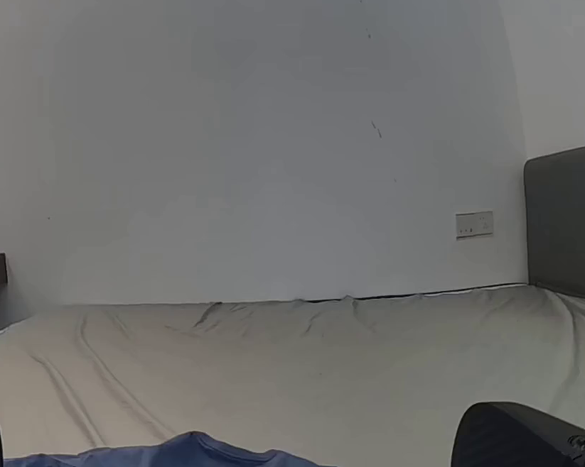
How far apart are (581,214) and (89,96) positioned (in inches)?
75.32

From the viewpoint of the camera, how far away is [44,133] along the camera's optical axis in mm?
1449

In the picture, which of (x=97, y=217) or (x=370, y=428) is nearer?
(x=370, y=428)

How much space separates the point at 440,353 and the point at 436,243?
2.357 feet

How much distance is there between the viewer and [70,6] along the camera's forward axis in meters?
1.414

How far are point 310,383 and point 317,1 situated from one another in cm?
142.7

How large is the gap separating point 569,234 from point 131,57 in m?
1.807

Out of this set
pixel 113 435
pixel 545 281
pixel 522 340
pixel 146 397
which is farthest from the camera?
pixel 545 281

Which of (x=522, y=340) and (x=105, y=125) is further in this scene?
(x=105, y=125)

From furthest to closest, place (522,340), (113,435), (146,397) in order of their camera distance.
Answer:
(522,340)
(146,397)
(113,435)

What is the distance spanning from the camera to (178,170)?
1.489 meters

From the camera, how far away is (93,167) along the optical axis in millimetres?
1471

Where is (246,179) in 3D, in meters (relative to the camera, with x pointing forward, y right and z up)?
(1.505, -0.172, 0.205)

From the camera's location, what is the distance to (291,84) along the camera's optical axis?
149.2 cm

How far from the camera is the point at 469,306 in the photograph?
1.288 meters

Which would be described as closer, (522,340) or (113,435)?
(113,435)

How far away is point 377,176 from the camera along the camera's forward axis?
1.531 meters

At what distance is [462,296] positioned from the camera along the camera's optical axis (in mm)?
1422

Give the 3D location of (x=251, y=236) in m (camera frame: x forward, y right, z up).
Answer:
(1.519, -0.152, -0.013)

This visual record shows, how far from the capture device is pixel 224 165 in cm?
149.7

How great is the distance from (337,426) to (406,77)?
134.9 cm

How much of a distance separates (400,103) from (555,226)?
765 millimetres

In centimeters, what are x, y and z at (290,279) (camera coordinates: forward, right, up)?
(153.6, -0.6, -17.8)
